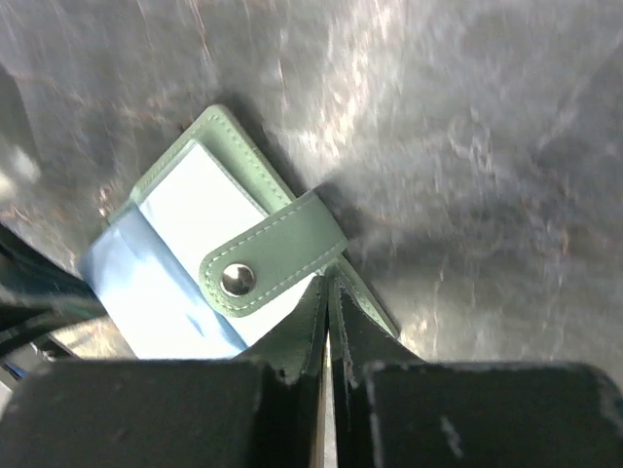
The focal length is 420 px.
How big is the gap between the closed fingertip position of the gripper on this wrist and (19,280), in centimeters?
12.6

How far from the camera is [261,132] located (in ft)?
0.460

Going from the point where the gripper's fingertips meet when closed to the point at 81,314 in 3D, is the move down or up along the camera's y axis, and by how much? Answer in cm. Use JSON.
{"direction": "down", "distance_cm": 2.4}

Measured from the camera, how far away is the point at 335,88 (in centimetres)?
12.1

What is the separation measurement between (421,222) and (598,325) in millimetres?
57

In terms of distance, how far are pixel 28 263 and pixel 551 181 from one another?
202mm

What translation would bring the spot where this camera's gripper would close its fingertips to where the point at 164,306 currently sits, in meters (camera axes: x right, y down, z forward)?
(-0.073, 0.015, 0.045)

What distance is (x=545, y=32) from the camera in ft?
0.296

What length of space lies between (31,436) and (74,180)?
0.663ft

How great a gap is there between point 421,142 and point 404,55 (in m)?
0.023

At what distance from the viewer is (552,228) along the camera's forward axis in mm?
109

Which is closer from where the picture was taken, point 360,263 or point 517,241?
point 517,241

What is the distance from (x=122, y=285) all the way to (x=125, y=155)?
0.203 ft

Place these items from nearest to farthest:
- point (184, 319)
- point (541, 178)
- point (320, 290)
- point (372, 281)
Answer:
point (541, 178) < point (320, 290) < point (372, 281) < point (184, 319)

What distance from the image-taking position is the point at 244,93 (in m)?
0.137

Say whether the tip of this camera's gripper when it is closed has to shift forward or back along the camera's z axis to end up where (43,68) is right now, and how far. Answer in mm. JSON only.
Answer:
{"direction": "forward", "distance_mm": 30}

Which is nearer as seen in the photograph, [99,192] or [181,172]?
[181,172]

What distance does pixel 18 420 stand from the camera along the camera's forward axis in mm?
32

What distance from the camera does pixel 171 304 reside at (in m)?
0.192

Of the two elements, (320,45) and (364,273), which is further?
(364,273)

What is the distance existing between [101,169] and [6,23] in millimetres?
66

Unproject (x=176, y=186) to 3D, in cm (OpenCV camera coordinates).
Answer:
(-5.1, -1.8, 16.2)

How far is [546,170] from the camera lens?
0.337ft

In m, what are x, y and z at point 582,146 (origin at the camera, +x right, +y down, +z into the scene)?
(0.065, -0.021, 0.097)

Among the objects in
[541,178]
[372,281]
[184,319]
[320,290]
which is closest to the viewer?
[541,178]

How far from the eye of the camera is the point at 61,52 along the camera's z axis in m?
0.169

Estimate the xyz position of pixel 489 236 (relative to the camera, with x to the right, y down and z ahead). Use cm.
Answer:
(5.1, 0.1, 11.8)
